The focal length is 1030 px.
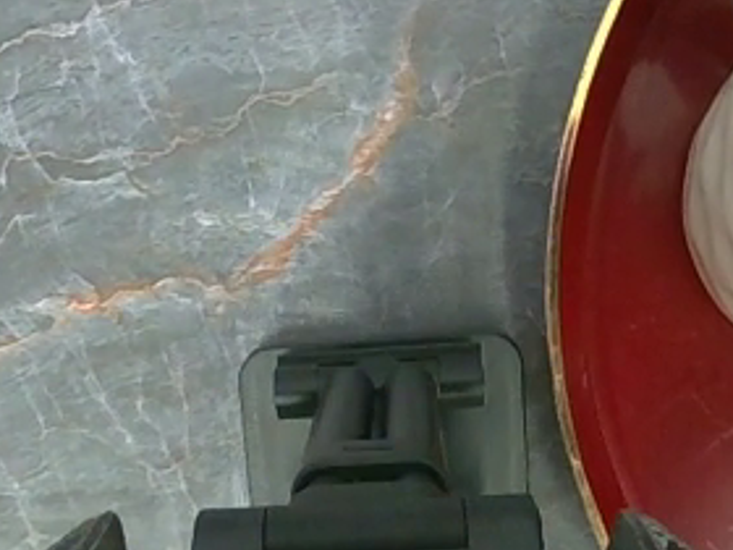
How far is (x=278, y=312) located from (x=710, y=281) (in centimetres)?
10.9

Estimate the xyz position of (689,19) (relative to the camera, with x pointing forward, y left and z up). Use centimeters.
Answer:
(25.5, -7.8, 6.1)

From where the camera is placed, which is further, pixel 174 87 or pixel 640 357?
pixel 174 87

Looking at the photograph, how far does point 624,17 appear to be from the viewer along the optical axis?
0.794 feet

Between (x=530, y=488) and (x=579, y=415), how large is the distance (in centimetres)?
3.2

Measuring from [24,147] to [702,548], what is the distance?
0.672ft

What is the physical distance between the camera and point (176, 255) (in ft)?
0.904

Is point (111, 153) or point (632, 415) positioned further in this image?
point (111, 153)

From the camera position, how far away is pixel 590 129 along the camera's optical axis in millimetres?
246

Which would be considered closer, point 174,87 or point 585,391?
point 585,391

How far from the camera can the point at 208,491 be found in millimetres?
273

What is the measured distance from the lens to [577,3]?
26.5 centimetres

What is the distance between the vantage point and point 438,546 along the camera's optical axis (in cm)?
13.8

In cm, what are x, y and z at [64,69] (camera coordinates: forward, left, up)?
(28.0, 7.9, 5.3)

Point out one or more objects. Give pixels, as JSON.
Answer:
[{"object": "stand", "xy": [380, 409]}]

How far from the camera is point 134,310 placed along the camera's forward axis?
277 mm

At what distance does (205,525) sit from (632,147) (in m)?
0.157

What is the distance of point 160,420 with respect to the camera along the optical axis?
0.275 m
